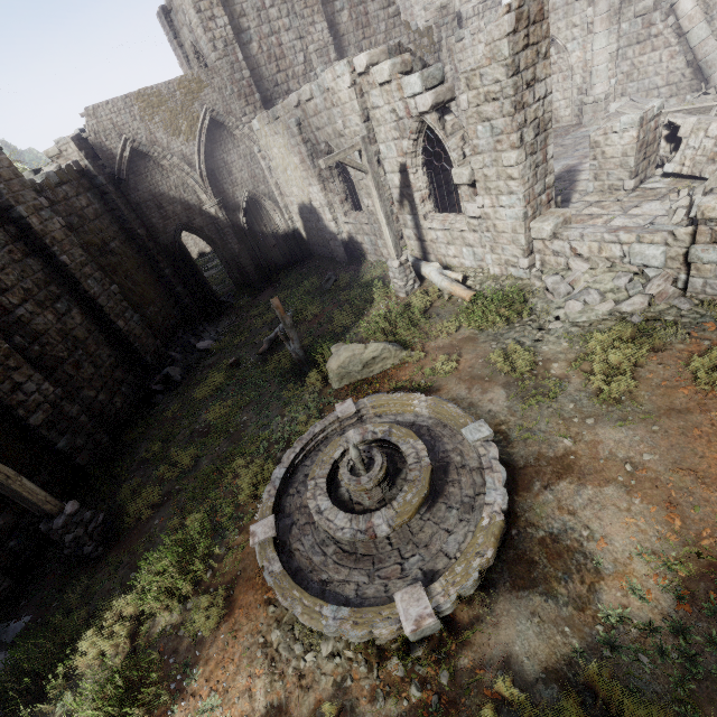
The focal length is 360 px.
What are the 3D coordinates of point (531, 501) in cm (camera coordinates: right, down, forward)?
(248, 205, 514)

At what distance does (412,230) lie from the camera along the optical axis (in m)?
13.0

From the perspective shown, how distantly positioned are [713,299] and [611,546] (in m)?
5.46

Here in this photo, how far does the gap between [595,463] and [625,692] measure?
8.70 ft

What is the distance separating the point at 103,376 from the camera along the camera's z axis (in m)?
12.4

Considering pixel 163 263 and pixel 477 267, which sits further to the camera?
pixel 163 263

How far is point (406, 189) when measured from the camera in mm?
12078

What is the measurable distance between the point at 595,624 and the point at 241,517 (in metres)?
5.81

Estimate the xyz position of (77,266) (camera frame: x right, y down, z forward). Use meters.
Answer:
(-9.74, -3.21, 12.45)

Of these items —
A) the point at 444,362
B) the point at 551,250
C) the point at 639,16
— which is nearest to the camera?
the point at 444,362

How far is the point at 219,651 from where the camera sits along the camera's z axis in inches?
204

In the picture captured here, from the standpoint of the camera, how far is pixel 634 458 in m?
5.07

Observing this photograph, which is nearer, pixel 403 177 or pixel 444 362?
pixel 444 362

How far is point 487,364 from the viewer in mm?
7703

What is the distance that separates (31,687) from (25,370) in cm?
736

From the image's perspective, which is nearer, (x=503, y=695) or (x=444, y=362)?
(x=503, y=695)

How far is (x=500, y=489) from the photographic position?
5.05 meters

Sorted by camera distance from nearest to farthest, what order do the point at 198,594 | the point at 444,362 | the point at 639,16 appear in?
the point at 198,594
the point at 444,362
the point at 639,16

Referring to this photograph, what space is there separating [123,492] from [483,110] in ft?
41.4

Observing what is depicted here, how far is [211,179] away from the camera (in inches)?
715

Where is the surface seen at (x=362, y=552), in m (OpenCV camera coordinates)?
(0.06, 2.80, 5.17)

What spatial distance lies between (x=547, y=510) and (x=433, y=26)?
28276 mm

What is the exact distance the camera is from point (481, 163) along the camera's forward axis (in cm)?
888
